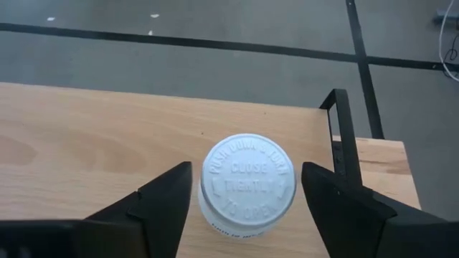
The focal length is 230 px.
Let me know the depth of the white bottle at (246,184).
10.2 cm

